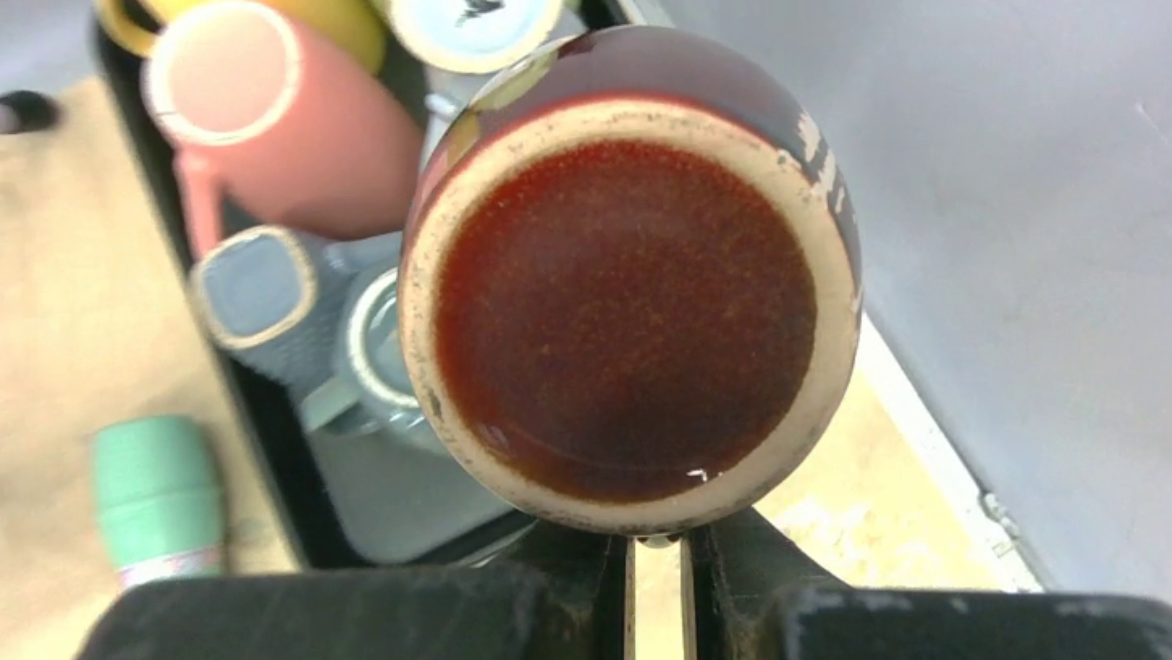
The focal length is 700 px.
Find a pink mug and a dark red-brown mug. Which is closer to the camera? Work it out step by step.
Pink mug: at (295, 138), depth ≈ 25.7 cm
Dark red-brown mug: at (628, 275), depth ≈ 7.3 cm
Depths: 7.3 < 25.7
Closer: dark red-brown mug
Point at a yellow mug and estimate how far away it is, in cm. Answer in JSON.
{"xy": [304, 0], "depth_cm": 30.2}
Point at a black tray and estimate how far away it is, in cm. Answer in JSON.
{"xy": [353, 500], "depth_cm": 32.7}
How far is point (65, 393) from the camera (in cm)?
34.3
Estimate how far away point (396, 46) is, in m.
0.363
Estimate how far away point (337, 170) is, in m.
0.278
